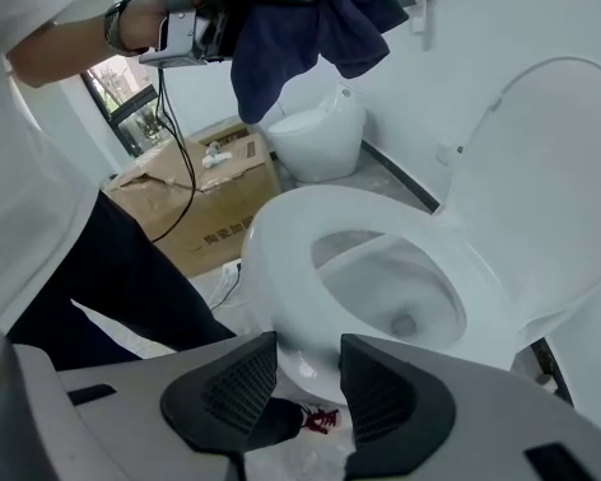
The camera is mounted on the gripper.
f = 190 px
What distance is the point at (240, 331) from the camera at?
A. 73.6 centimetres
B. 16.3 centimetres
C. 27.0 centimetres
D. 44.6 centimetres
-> A
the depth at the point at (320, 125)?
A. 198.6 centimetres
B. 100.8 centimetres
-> B
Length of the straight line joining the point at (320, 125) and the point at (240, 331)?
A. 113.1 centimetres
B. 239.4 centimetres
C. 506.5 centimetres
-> A
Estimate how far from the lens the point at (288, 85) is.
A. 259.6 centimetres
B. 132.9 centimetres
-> B
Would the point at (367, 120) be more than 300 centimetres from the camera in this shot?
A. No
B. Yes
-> A
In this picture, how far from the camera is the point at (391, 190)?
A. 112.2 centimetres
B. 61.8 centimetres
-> A
